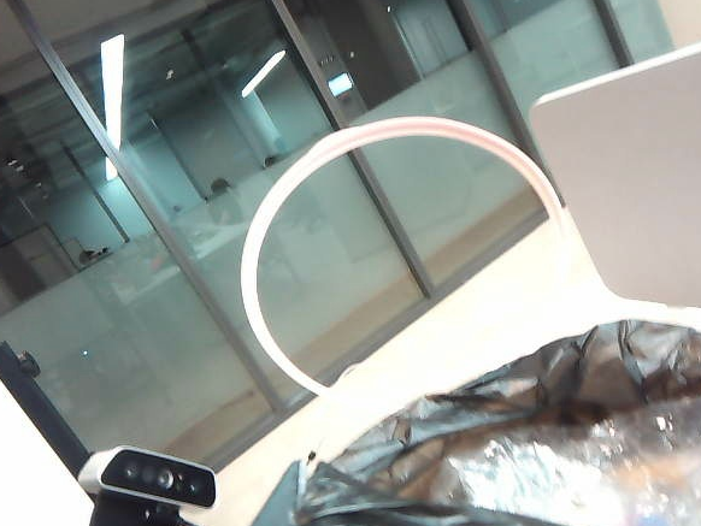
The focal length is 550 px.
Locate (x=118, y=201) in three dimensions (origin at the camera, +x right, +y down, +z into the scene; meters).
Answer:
(-1.129, -0.299, 2.692)

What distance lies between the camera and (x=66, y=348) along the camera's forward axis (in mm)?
2527

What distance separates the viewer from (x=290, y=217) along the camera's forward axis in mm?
2929

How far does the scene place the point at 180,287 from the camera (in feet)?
8.928

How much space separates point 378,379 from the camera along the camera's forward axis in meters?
2.724

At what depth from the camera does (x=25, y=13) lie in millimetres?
2480

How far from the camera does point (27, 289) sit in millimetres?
2571

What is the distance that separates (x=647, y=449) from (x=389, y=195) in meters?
2.890

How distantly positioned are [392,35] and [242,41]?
84.4cm

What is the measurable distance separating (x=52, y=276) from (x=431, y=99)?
221.7 cm

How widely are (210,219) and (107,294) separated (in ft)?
1.957

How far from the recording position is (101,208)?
8.781ft

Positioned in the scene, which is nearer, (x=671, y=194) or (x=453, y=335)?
(x=671, y=194)

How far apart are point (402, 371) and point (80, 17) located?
2278mm

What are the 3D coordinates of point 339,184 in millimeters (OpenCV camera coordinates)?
(-63, -431, 3006)

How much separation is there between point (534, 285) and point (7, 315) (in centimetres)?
247.0

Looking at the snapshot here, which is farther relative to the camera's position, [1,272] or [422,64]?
[422,64]

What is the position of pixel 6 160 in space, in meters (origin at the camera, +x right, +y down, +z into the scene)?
(-1.590, -0.474, 2.561)

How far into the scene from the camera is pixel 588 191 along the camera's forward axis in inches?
28.69

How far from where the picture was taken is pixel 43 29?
2.536 metres

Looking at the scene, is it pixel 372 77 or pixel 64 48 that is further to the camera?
pixel 372 77

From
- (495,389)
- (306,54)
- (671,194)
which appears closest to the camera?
(495,389)

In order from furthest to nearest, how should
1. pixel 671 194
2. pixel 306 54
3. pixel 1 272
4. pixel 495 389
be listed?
pixel 306 54
pixel 1 272
pixel 671 194
pixel 495 389
